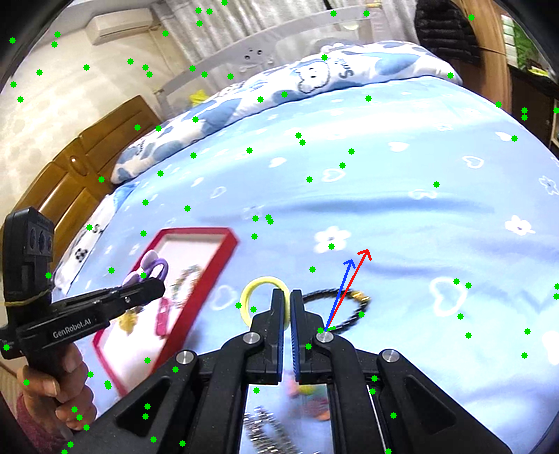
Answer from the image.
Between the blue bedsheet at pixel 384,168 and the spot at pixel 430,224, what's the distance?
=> Approx. 135mm.
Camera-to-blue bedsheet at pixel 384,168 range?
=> Approx. 298mm.
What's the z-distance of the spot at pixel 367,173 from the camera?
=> Approx. 304mm.
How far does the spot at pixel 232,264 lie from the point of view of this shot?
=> Approx. 289mm.
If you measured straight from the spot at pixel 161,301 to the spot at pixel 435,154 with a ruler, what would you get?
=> Approx. 490mm.
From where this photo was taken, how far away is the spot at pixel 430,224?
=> Approx. 202mm.
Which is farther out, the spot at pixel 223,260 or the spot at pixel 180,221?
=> The spot at pixel 180,221.
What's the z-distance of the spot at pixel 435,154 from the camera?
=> Approx. 272mm.
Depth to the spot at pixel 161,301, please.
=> Approx. 269mm.
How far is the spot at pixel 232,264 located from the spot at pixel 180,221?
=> Approx. 228mm.
